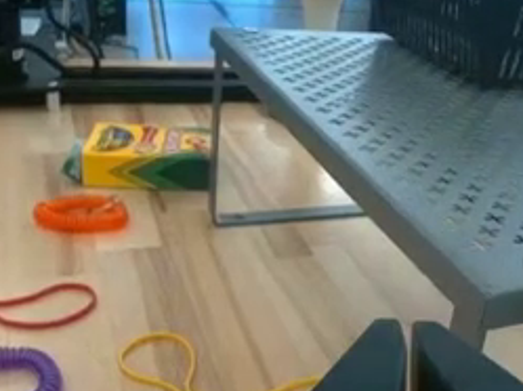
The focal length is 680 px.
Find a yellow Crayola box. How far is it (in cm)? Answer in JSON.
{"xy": [135, 154], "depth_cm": 51.7}
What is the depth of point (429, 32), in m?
0.404
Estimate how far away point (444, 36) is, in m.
0.389
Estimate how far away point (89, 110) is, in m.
0.675
